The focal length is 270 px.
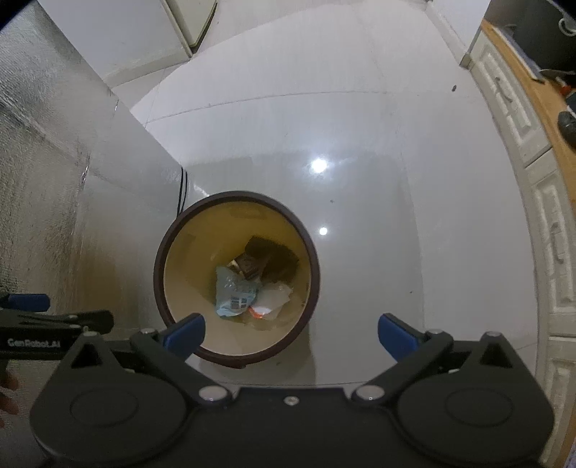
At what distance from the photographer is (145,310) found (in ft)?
1.57

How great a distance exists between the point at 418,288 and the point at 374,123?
18.01 inches

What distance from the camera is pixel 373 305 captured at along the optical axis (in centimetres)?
58.3

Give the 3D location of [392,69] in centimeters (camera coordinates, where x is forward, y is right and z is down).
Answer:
(70.6, 33.0, -60.5)

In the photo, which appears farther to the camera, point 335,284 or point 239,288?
point 335,284

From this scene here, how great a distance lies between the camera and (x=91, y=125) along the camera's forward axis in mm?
296

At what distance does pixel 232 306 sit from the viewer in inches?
21.42

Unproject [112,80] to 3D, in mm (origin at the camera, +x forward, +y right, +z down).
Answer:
(790, -793, -742)

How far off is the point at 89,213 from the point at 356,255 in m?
0.54

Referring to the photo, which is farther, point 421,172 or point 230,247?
point 421,172

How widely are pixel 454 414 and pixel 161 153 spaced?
0.66 m

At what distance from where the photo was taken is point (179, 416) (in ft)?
0.15

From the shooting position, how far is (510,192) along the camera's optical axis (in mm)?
596

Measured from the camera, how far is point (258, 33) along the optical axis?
0.79 meters

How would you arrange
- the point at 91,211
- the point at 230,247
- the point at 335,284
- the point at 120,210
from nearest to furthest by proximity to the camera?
the point at 91,211 → the point at 120,210 → the point at 230,247 → the point at 335,284

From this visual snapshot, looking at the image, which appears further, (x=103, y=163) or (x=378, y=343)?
(x=378, y=343)

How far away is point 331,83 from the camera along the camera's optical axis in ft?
2.32

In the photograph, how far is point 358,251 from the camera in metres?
0.61

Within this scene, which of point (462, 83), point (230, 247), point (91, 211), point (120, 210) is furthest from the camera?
point (462, 83)

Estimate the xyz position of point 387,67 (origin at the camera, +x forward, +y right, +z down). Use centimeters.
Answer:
(70.8, 31.2, -61.2)

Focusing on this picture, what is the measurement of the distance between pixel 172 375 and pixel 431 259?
2.101 ft

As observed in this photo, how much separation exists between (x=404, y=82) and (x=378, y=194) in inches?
17.05

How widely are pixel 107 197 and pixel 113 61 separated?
867 mm
